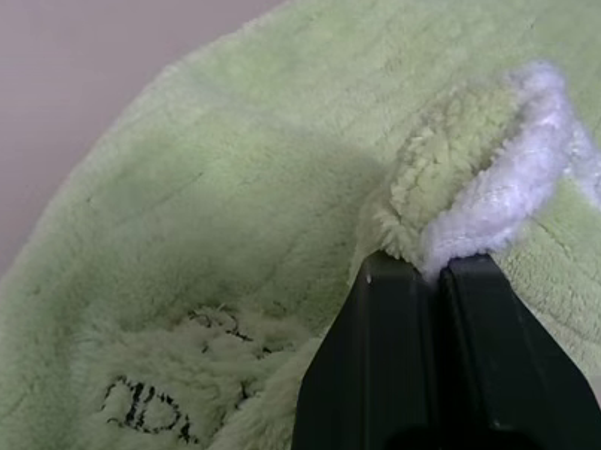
Along the camera's viewing axis, point (290,310) is 129 mm out.
The distance from the camera to point (205,336) is 126 mm.
Out of point (345,84) and point (515,337), the one further from the camera is point (345,84).
From where the picture was taken, point (222,188) is about 145 mm away.
Taking depth into account, point (319,216) and point (222,188) are 24 mm apart.
